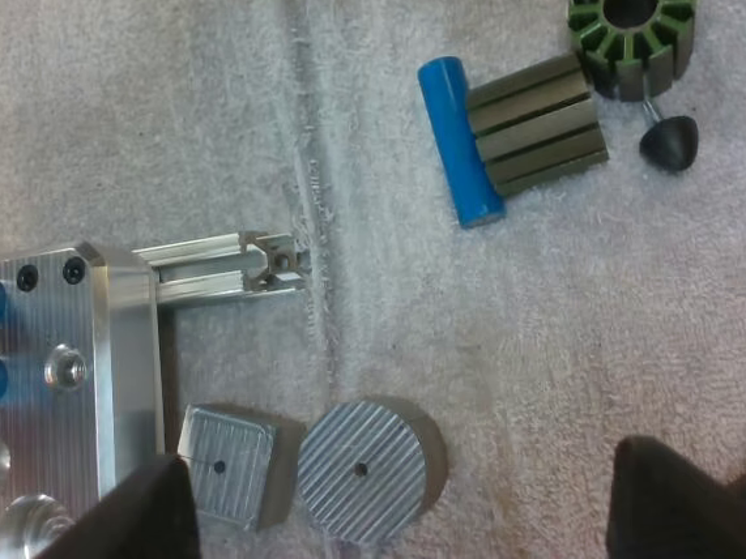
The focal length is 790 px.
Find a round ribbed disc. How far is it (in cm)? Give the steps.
Position in the image: (371, 461)
Edges: (310, 511), (430, 419)
Size in the image = sqrt((430 - 310)**2 + (511 - 419)**2) = 151 px
Real size ~ 5.5 cm
Depth = focal length * real size / size in the image = 790 * 5.5 / 151 = 28.8 cm
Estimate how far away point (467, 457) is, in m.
0.30
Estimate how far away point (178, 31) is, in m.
0.37
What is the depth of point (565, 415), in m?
0.29
